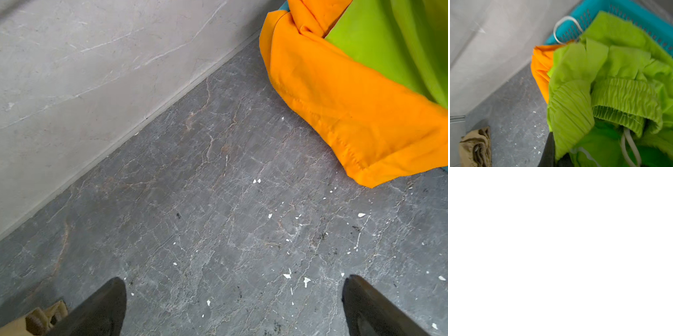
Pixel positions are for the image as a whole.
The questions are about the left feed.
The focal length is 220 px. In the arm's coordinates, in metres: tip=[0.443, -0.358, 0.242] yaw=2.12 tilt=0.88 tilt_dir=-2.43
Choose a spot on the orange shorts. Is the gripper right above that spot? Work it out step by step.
Orange shorts: pixel (347, 104)
Going straight down, the gripper lands at: (263, 275)
Error right in the image: about 0.115 m
Error up in the image: about 0.177 m
Image right, in the arm's axes = (cos(yaw), sin(yaw)) = (cos(2.12), sin(2.12)) = (-0.522, 0.853)
Image up, in the arm's axes = (-sin(yaw), cos(yaw)) = (-0.853, -0.522)
Move = error right * image right + error up * image up = 0.115 * (-0.522, 0.853) + 0.177 * (-0.853, -0.522) = (-0.211, 0.006) m
New position = tip + move = (0.443, -0.358) + (-0.211, 0.006) = (0.232, -0.352) m
Length of the move = sqrt((-0.211)^2 + 0.006^2) = 0.211 m
Lined up (within 0.02 m)? 0.211 >= 0.02, so no
